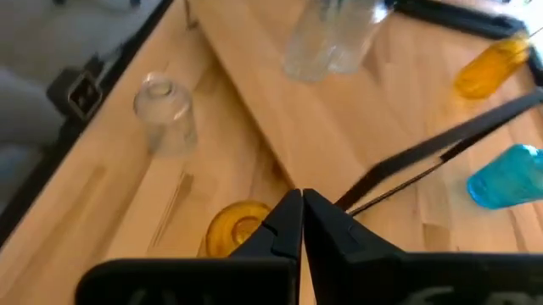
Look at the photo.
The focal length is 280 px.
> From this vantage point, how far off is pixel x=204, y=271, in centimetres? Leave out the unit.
3.5
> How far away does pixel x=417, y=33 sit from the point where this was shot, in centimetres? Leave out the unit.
57.6
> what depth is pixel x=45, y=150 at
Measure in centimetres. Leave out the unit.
32.4
